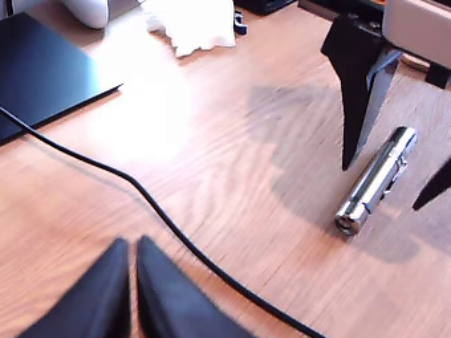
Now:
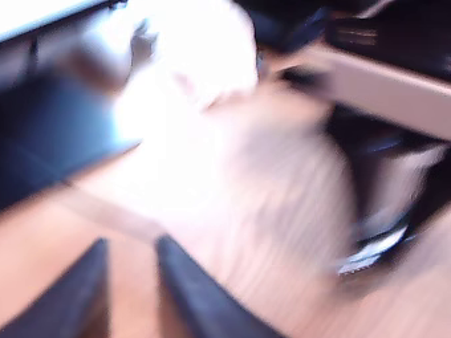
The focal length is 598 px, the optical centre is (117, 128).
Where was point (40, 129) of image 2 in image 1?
[13, 75]
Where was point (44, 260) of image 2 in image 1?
[15, 207]
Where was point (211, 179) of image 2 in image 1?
[187, 131]
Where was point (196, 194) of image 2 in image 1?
[172, 145]
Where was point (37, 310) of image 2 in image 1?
on the gripper
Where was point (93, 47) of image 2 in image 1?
out of view
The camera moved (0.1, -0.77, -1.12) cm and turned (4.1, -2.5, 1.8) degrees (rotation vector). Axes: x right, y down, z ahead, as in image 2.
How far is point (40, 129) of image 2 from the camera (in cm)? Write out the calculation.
Same point in image 1: (13, 75)
Lens distortion: small
Corrected for the turn = (13, 75) rotated by (-4.1, 2.5, -1.8) degrees = (39, 121)
Disparity in y = 121 − 129 = -8 px, too small to triangulate
Estimated depth ≈ 58.4 cm
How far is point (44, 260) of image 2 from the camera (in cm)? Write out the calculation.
Same point in image 1: (15, 207)
Lens distortion: small
Corrected for the turn = (15, 207) rotated by (-4.1, 2.5, -1.8) degrees = (44, 253)
Disparity in y = 253 − 260 = -7 px, too small to triangulate
Estimated depth ≈ 44.1 cm
